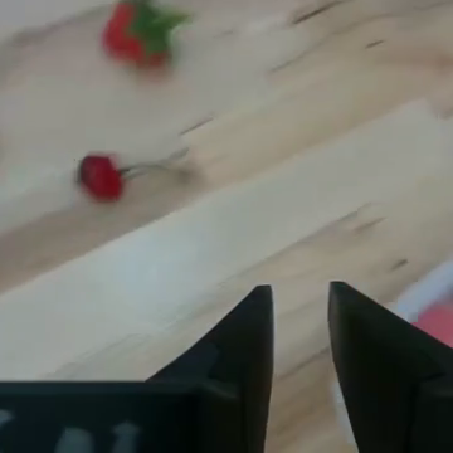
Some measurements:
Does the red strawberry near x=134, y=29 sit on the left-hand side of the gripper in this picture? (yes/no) yes
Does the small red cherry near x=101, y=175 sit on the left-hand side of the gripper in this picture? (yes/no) yes
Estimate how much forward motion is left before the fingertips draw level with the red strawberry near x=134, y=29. Roughly 5.1 in.
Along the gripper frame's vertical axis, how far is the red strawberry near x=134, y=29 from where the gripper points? 3.2 in up.
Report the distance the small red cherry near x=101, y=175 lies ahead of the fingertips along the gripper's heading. Approximately 3.7 in.
